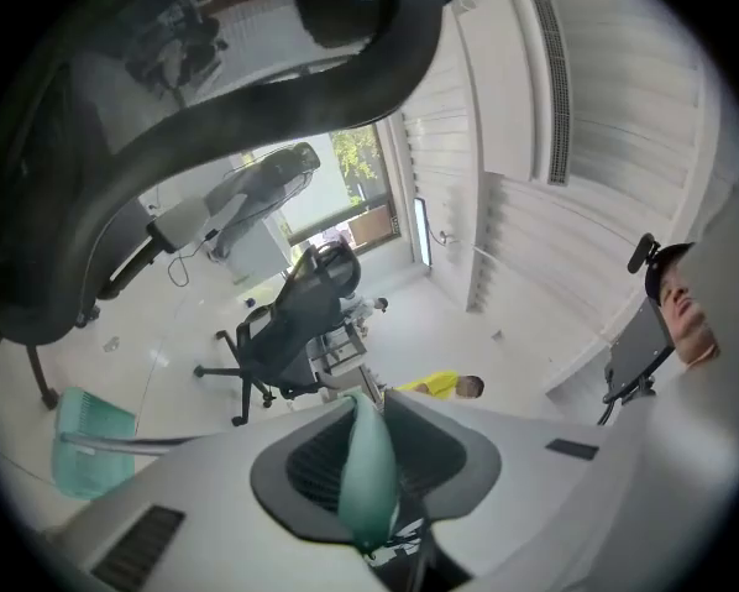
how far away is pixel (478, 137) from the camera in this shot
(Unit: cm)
Somewhere near 177.8 cm.
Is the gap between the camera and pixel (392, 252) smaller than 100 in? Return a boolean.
False
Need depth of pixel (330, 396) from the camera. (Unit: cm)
330.0 cm.
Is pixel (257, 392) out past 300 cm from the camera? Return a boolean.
False
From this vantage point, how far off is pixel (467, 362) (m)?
Its depth is about 3.568 m.
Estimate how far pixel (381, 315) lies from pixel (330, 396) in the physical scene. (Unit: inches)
Estimated: 97.1 in.
